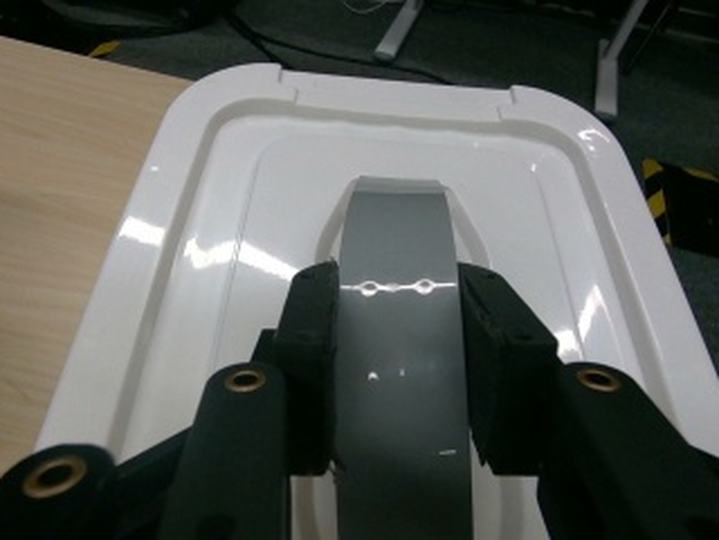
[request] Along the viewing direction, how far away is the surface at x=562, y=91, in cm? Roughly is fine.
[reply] 167cm
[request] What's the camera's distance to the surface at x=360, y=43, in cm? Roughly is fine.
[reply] 174cm
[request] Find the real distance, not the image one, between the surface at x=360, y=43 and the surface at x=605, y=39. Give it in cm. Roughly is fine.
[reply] 98cm
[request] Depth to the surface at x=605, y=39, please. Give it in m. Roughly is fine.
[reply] 1.92m
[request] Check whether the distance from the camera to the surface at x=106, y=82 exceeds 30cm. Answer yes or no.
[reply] yes
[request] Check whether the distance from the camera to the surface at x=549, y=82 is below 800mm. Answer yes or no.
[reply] no
